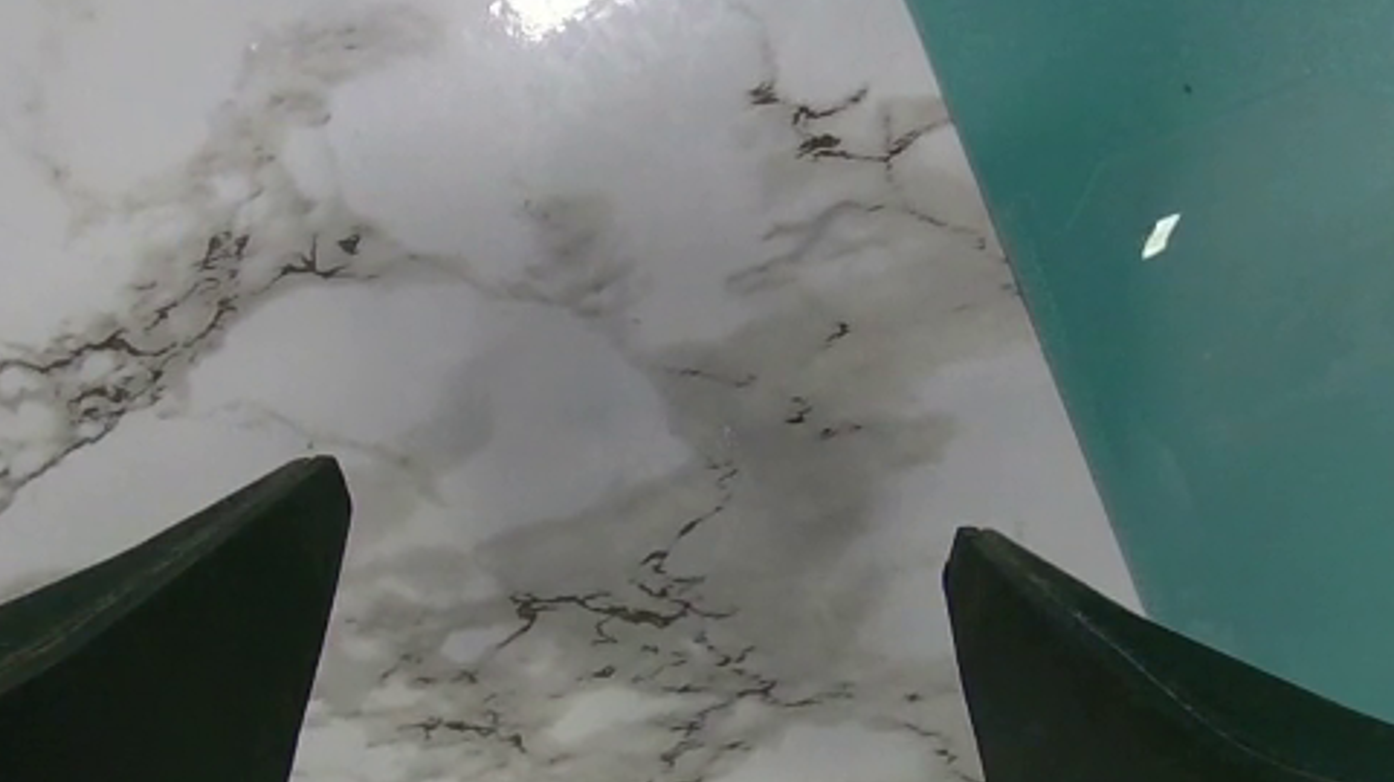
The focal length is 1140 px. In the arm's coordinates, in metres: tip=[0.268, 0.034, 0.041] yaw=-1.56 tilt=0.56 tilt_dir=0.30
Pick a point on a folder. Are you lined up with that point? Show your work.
Folder: at (1253, 140)
Going straight down, the gripper lands at: (672, 469)
Offset right in the picture ≈ 0.078 m
Offset up in the picture ≈ 0.052 m
Picture right, in the arm's axes = (cos(yaw), sin(yaw)) = (cos(-1.56), sin(-1.56)) = (0.011, -1.000)
Picture up, in the arm's axes = (-sin(yaw), cos(yaw)) = (1.000, 0.011)
Move = offset right * picture right + offset up * picture up = 0.078 * (0.011, -1.000) + 0.052 * (1.000, 0.011) = (0.053, -0.077) m
Goal = tip + move = (0.268, 0.034) + (0.053, -0.077) = (0.321, -0.043) m
Length of the move = sqrt(0.053^2 + (-0.077)^2) = 0.093 m
Lined up (within 0.02 m)? 0.093 >= 0.02, so no
